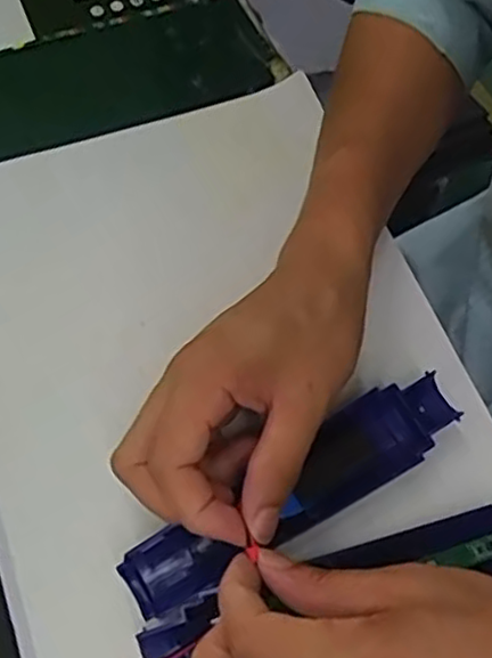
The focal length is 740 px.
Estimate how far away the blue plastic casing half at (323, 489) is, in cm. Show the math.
Opposite edges: (127, 586), (442, 399)
Actual span ≈ 16.8 cm
Span in pixels = √((442 - 127)² + (586 - 399)²) = 366 px
Distance = focal length · actual span / span in pixels = 740 · 16.8 / 366 = 34.0 cm
